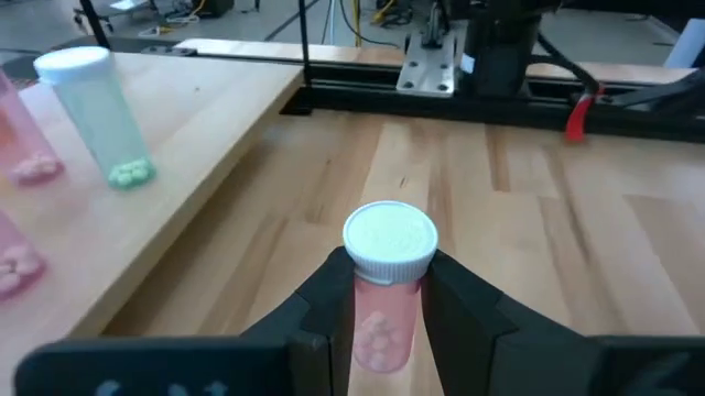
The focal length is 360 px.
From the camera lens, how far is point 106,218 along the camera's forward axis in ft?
0.536

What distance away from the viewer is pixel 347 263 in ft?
0.303

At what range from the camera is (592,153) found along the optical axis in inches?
10.97

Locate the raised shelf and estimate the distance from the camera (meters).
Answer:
[165, 121], 0.232 meters

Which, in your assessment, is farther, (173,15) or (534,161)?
(173,15)

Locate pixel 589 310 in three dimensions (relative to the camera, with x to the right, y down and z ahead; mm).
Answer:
(116, 54, 175)

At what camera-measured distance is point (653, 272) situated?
0.628 ft

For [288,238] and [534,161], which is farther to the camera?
[534,161]

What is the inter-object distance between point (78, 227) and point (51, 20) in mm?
4515

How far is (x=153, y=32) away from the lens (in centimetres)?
307.9

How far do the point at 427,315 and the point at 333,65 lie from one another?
12.73 inches

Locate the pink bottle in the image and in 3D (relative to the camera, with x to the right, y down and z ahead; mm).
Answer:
[384,279], at (8, 21, 94)

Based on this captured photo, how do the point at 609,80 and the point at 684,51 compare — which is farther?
the point at 684,51

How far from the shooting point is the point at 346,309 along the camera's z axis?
2.98 inches

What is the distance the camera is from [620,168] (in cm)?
26.3

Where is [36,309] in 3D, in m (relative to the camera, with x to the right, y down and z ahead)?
(-0.115, 0.039, 0.128)

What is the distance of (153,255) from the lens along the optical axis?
156 mm

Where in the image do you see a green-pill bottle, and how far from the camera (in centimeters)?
(98,110), 15.6 centimeters

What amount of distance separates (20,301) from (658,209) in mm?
337

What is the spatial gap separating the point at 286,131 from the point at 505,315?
0.272 m
